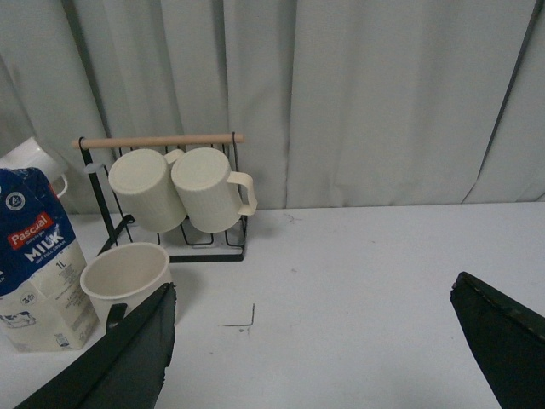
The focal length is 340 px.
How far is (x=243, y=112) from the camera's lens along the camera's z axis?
513 millimetres

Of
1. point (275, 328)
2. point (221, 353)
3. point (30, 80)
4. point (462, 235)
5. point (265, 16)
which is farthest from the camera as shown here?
point (462, 235)

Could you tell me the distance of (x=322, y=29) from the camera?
17.80 inches

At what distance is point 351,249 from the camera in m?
0.537

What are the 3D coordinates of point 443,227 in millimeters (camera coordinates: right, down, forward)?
(294, 33, 583)

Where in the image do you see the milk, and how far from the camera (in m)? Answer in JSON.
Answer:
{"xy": [39, 273], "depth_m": 0.331}

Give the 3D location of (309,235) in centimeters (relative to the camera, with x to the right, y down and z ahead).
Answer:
(6.2, 4.5, 57.0)

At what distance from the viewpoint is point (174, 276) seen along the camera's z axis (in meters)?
0.489

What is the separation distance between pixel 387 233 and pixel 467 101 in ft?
0.781

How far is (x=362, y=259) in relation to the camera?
51.6 centimetres

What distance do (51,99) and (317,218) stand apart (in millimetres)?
463

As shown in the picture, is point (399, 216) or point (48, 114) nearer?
point (48, 114)

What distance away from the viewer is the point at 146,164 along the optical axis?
17.03 inches

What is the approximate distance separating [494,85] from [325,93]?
0.251 metres

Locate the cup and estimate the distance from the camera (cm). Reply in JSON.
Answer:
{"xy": [126, 277], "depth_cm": 42.6}

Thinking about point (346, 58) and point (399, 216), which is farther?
point (399, 216)

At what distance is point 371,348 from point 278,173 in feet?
1.044

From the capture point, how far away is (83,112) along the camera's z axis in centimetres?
51.8

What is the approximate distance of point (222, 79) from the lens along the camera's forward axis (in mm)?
486
